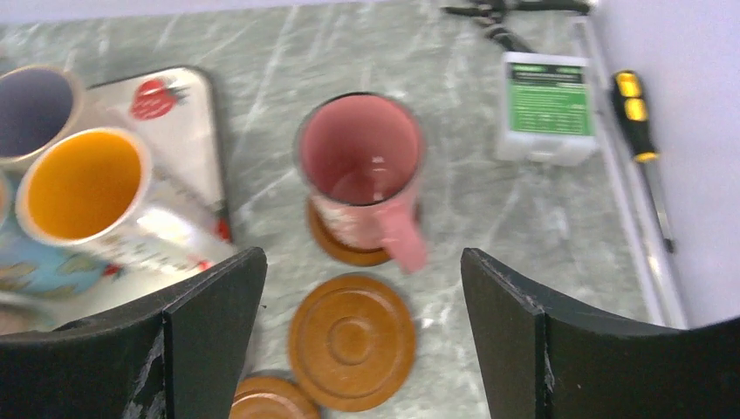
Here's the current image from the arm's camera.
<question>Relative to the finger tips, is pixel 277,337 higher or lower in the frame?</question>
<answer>Lower</answer>
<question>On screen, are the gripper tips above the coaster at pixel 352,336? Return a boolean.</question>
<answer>True</answer>
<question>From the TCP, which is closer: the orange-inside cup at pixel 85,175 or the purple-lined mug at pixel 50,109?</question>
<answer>orange-inside cup</answer>
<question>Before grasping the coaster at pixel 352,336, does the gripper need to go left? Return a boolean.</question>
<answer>True</answer>
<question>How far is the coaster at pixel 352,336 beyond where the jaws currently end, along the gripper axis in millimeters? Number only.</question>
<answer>44</answer>
